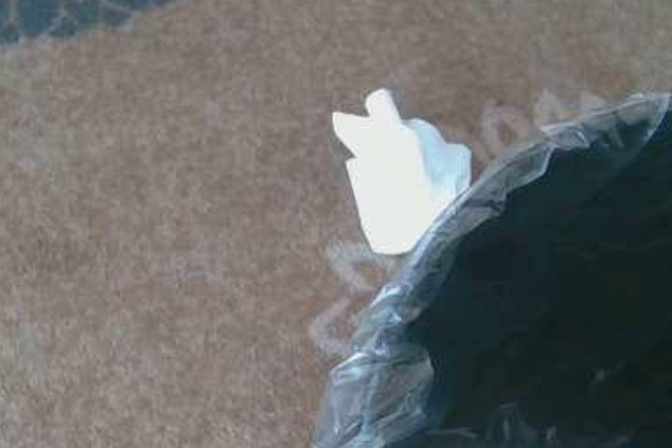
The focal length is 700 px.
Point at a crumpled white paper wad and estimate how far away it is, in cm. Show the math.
Location: (400, 173)
Endpoints: (350, 183), (470, 149)
Size in the image = √((470 − 350)² + (183 − 149)²) = 125 px
Actual size ≈ 9.2 cm
Distance from the camera = focal length × actual size / size in the image = 700 × 9.2 / 125 = 51.5 cm
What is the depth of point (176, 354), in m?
0.475
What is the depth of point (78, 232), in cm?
49.2
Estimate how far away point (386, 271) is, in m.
0.511
